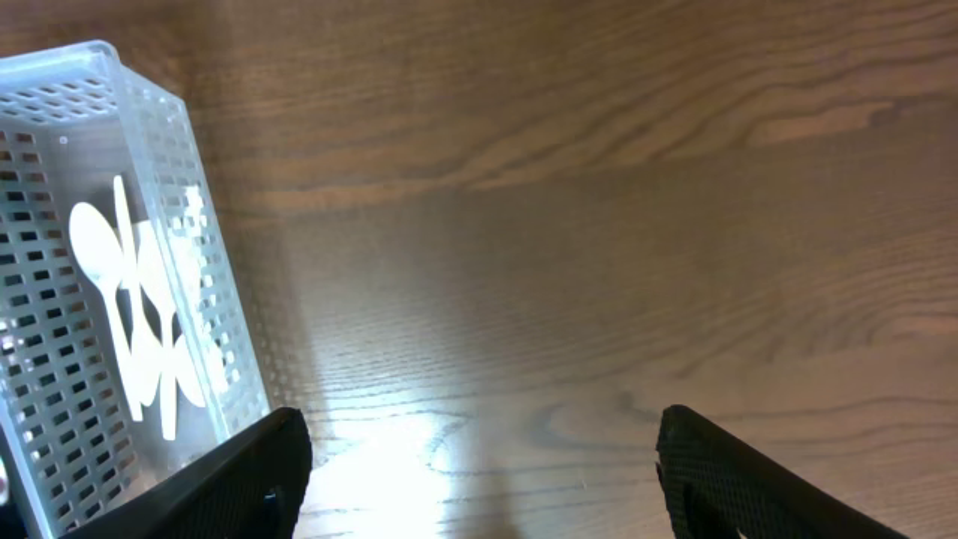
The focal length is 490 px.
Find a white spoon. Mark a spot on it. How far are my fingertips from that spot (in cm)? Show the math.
Where the fingertips would meet: at (473, 445), depth ≈ 9.5 cm
White spoon: at (154, 286), depth ≈ 35.3 cm
Forward = object depth - fingertip depth = 35.3 - 9.5 = 25.8 cm
Right of the fingertips ≈ -23.4 cm
Down from the fingertips ≈ -2.0 cm
Total distance = √(forward² + right² + down²) = √(25.8² + (-23.4)² + (-2.0)²) = 34.9 cm
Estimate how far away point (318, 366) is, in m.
0.381
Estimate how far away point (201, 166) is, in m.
0.354
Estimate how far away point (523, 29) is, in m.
0.358
